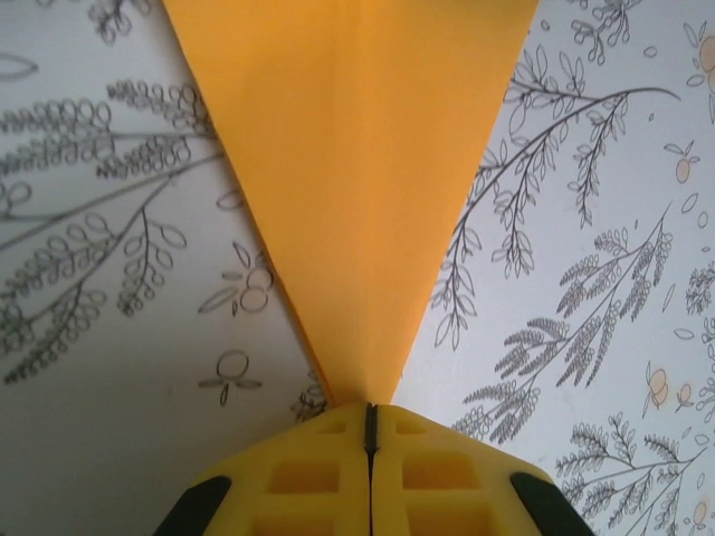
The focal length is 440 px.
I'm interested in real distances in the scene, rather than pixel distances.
What's the length of the vector from the spot at [202, 297] to the spot at [220, 29]? Roughly is fine.

47 millimeters

What's the as-the-crow-flies distance from the spot at [589, 99] to the spot at [289, 183]? Roughly is fine.

94 millimeters

What's farther from the viewpoint: the spot at [589, 99] or the spot at [220, 29]?

The spot at [589, 99]

What's the distance from my viewpoint to the spot at [679, 474]? Roughly is fine.

163 millimeters

Verify: the spot at [678, 392] has smaller depth from the camera than the spot at [202, 297]. Return a boolean.

False

